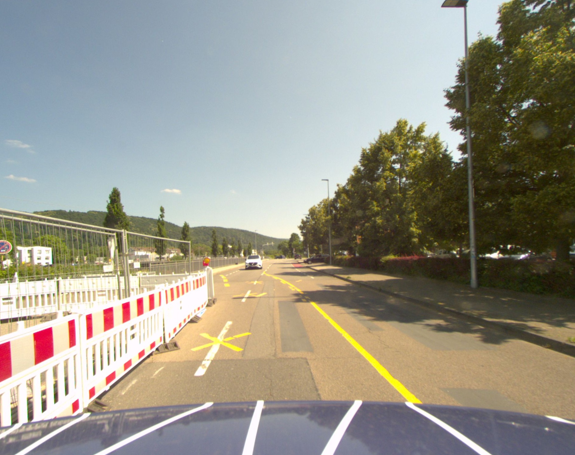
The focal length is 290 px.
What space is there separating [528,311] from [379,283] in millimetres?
6890

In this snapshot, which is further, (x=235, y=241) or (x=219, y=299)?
(x=235, y=241)

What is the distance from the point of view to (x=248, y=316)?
7.63 meters

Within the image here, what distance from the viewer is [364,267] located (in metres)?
22.9

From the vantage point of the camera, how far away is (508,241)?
11.0 m

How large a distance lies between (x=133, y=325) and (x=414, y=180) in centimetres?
1392

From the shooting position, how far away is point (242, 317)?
757 centimetres

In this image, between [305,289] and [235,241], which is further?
[235,241]

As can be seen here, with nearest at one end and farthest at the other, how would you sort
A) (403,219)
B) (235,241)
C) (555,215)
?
(555,215), (403,219), (235,241)

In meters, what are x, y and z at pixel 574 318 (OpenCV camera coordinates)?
(6.20, 2.03, 6.76)

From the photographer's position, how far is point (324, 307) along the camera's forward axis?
9.02 m

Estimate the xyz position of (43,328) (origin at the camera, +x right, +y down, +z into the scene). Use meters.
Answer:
(-6.31, 2.59, 6.69)

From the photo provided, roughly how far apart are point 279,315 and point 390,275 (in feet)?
38.1

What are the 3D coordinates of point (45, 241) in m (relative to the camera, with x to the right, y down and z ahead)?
(-2.62, 0.14, 2.88)

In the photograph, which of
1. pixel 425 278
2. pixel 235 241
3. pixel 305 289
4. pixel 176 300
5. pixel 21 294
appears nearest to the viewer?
pixel 176 300

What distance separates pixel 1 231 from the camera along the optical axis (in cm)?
229

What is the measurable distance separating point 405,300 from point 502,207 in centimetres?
507

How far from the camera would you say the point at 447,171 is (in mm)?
12079

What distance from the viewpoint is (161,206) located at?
2495cm

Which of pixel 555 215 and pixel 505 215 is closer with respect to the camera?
pixel 555 215

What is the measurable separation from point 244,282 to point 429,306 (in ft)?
37.4

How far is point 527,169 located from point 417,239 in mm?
12118

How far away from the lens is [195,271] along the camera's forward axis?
2734 cm
